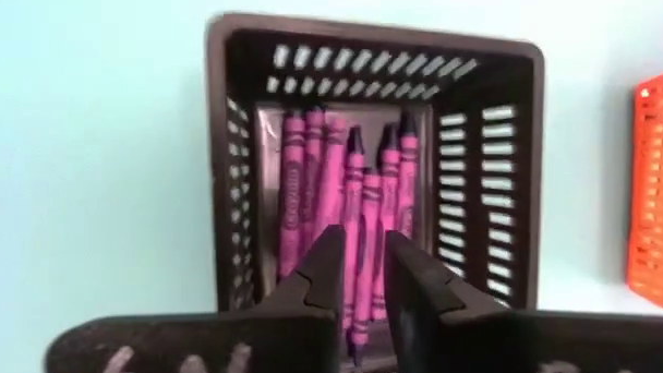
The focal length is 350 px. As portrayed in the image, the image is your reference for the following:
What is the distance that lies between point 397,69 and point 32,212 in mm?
144

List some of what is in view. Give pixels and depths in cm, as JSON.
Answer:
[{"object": "purple crayons", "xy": [308, 195], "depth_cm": 14.0}]

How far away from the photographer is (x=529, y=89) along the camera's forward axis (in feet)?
0.382

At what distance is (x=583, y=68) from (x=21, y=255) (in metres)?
0.282

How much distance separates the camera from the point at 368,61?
0.113 meters

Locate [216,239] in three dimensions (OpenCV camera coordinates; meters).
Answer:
(-0.030, 0.014, 0.092)

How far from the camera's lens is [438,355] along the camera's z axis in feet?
0.203

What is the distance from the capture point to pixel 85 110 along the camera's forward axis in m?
0.133

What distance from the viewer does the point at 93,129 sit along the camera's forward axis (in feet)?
0.442

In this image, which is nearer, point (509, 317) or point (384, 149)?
point (509, 317)

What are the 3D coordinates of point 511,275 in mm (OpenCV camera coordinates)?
(64, 31, 124)

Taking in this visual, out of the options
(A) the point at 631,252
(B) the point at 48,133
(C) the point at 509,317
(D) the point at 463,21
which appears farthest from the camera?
(A) the point at 631,252

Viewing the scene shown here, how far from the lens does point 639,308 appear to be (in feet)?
0.732

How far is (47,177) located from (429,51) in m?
0.144

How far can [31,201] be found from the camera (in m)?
0.131

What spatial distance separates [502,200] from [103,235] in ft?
0.503

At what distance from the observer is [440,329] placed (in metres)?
0.061

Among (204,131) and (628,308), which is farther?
(628,308)
